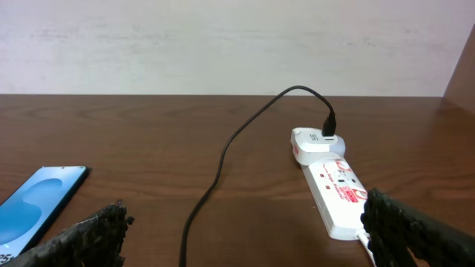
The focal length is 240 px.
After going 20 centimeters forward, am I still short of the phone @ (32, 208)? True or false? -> false
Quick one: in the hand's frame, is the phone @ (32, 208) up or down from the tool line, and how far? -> down 13.5 centimeters
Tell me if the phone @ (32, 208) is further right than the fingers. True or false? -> false
